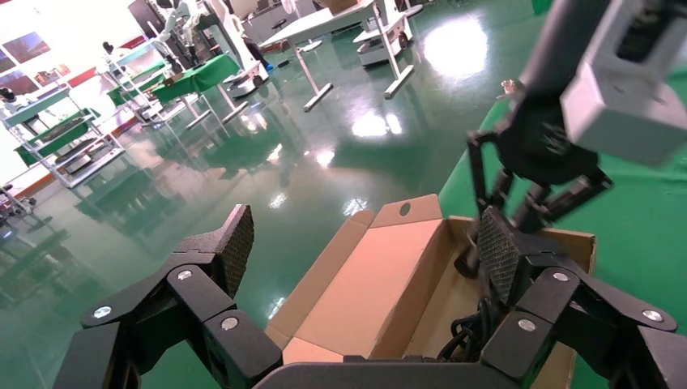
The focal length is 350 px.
- Tell me which of the spot at pixel (373,126) and the spot at pixel (103,232) is more distant from the lens.
- It would be the spot at pixel (103,232).
- Let me check the distance from the spot at pixel (172,153) to the spot at pixel (407,225).
- ~437cm
- how far is the spot at pixel (373,126) from the spot at pixel (655,215) in real life
- approx 222cm
- Identify whichever of the spot at pixel (5,206) and the spot at pixel (172,153) lies farther from the camera.
- The more distant is the spot at pixel (5,206).
- Quick one: depth of the spot at pixel (340,258)?
- Depth: 61cm.
